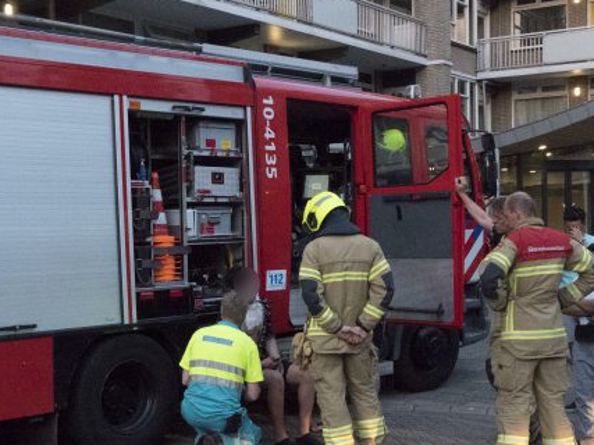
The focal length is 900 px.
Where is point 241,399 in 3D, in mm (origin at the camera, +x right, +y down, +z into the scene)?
(-381, 1210, 6143)

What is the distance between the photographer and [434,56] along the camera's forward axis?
948 inches

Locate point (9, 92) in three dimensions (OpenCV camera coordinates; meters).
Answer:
(-1.77, -0.80, 5.39)

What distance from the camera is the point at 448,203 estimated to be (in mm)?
7524

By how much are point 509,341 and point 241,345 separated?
1.64m

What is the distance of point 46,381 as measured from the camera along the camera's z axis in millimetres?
5508

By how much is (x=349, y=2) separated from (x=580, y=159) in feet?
29.0

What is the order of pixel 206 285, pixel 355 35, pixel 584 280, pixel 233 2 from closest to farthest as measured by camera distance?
pixel 584 280 → pixel 206 285 → pixel 233 2 → pixel 355 35

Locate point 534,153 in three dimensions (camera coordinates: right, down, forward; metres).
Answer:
(6.46, -1.88, 25.23)

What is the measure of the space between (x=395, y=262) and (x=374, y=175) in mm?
784

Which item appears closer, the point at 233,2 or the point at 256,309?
the point at 256,309

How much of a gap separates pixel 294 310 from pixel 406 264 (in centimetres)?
112

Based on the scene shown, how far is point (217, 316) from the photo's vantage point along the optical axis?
678cm

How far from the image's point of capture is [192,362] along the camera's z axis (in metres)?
5.78

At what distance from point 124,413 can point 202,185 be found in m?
1.76

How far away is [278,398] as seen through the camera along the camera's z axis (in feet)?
20.9

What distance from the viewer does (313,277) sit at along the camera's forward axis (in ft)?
18.8

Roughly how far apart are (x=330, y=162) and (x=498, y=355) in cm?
352

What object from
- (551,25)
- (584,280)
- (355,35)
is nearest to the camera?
(584,280)

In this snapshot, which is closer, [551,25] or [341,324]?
[341,324]

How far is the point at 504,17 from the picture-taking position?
30.1m

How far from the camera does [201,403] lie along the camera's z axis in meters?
5.71

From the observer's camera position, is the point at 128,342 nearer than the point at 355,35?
Yes
